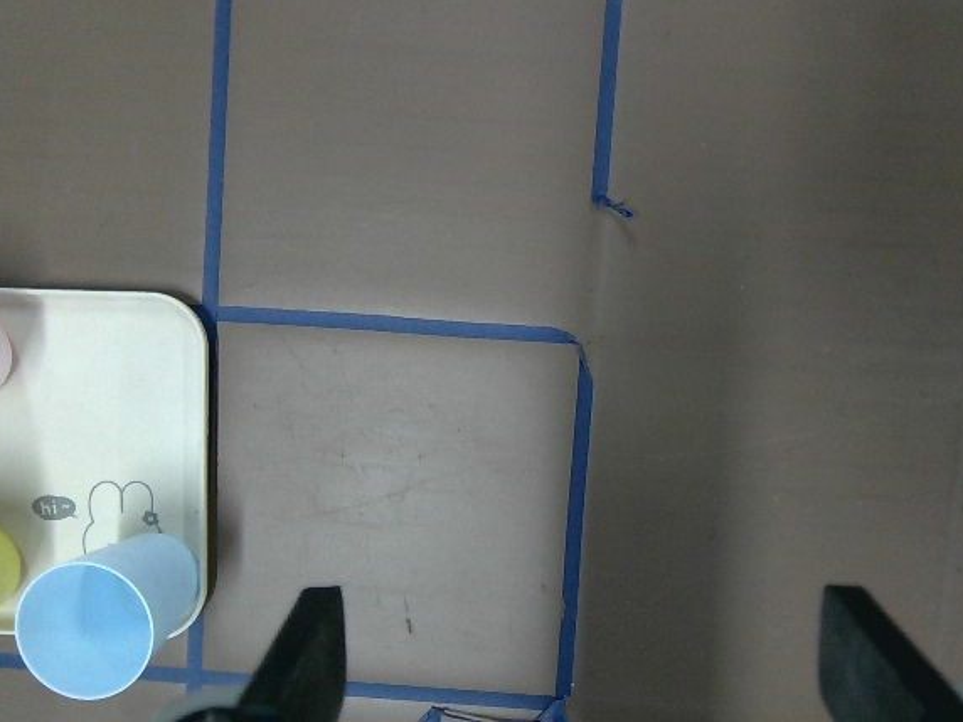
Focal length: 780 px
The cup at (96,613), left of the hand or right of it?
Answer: Looks like left.
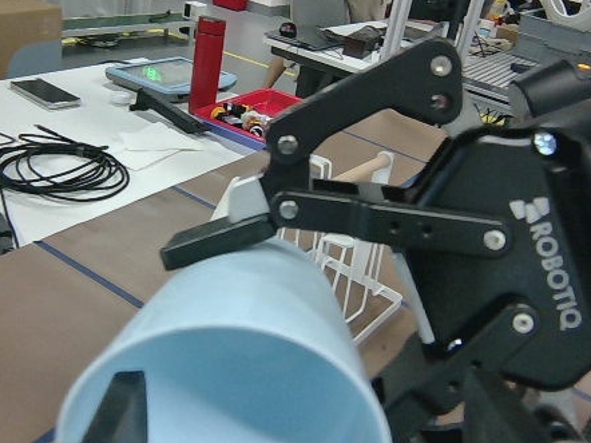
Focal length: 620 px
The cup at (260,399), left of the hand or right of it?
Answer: Looks like left.
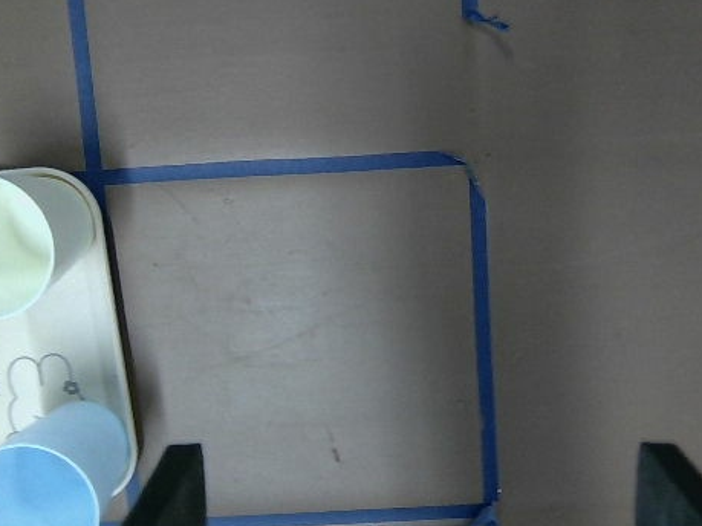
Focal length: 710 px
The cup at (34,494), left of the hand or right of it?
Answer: Looks like left.
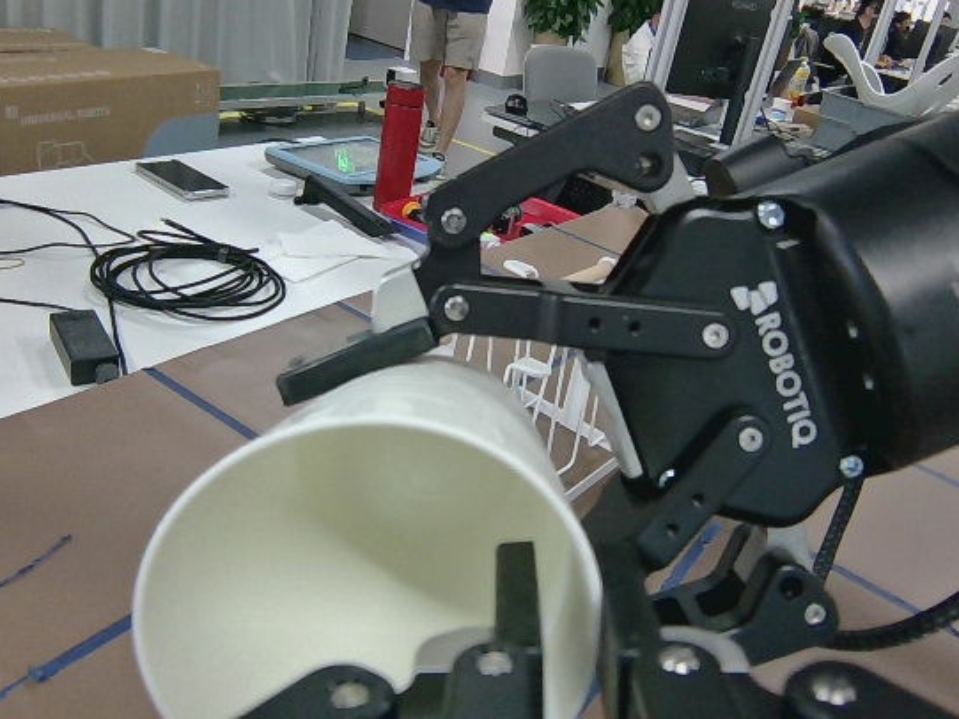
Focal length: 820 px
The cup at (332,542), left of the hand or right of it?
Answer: Looks like left.
